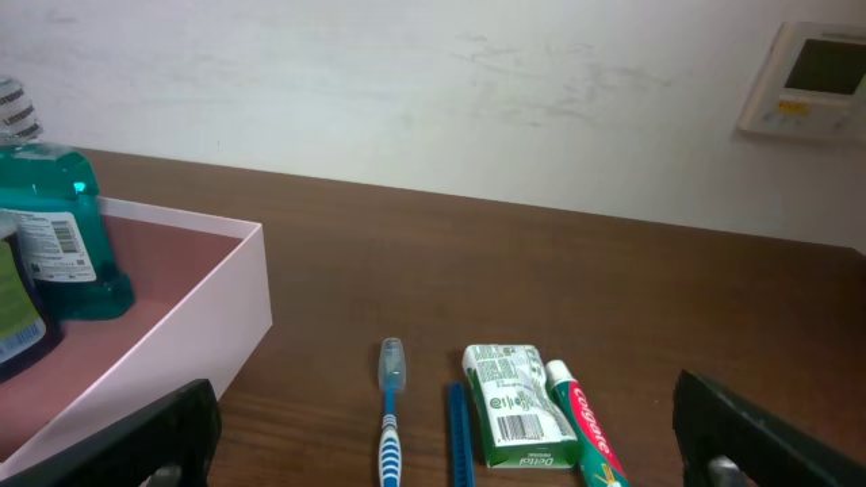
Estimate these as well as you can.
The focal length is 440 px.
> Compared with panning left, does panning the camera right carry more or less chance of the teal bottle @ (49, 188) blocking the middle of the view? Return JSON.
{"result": "less"}
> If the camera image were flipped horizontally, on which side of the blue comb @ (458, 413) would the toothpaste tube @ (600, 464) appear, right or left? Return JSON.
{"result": "left"}
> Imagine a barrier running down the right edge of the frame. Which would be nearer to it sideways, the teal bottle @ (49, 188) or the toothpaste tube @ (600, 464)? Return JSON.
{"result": "the toothpaste tube"}
